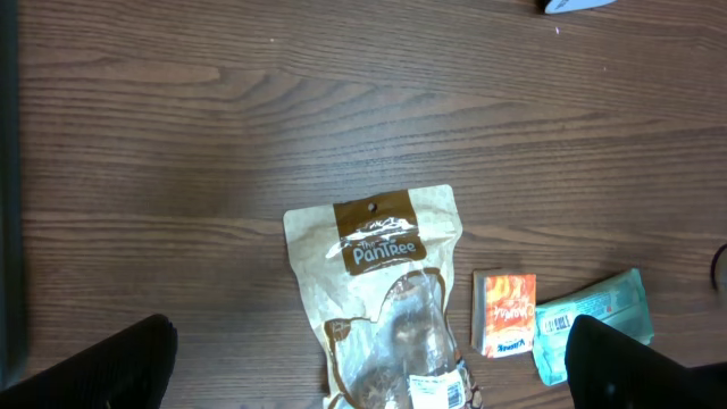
As for the packet @ column 619, row 302 and the spot at pixel column 389, row 253, the farther away is the packet @ column 619, row 302.
The picture puts the spot at pixel column 163, row 18 at a depth of 0.291 m.
The spot at pixel column 359, row 143 is at a depth of 0.325 m.
The estimated depth of the spot at pixel column 328, row 56 from the camera is 0.317 m.
The picture puts the spot at pixel column 34, row 223 at a depth of 0.280 m.
